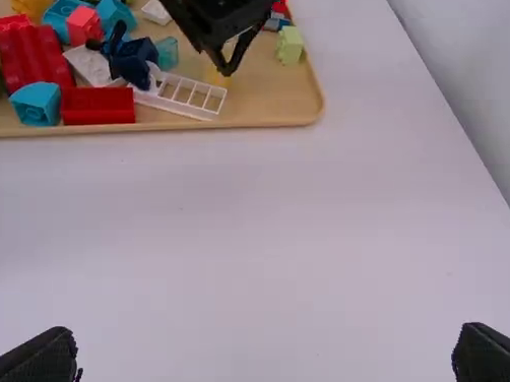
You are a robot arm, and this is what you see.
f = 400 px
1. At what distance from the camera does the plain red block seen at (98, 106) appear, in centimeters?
36.8 cm
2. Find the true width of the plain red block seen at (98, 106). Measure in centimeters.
3.5 cm
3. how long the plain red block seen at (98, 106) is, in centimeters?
6.5 cm
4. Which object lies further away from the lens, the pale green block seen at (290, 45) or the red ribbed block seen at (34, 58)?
The pale green block
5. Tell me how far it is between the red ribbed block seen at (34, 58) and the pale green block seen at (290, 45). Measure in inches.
10.6 in
